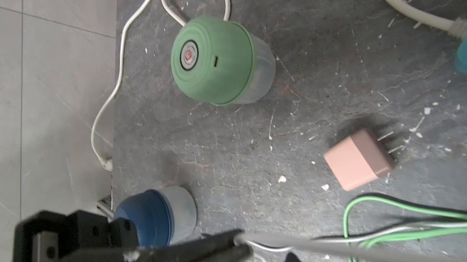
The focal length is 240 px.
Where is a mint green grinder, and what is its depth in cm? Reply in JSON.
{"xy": [222, 59], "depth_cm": 22.8}
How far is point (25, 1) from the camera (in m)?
0.54
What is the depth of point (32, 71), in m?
0.56
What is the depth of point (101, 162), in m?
0.69
